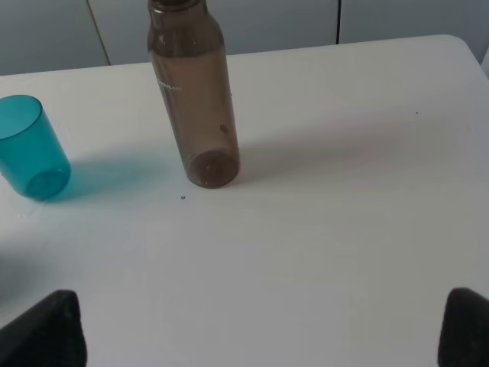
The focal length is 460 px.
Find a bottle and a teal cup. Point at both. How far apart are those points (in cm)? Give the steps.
Bottle: pixel (194, 99), depth: about 40.0 cm
Teal cup: pixel (30, 149), depth: about 45.5 cm
Difference across the image: about 16.9 cm
Depth difference = 45.5 - 40.0 = 5.5 cm
Straight-line distance = sqrt(difference across the image^2 + depth difference^2) = sqrt(16.9^2 + 5.5^2) = 17.8 cm
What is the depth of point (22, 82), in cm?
62.8
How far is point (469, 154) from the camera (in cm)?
49.6
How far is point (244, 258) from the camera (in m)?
0.43
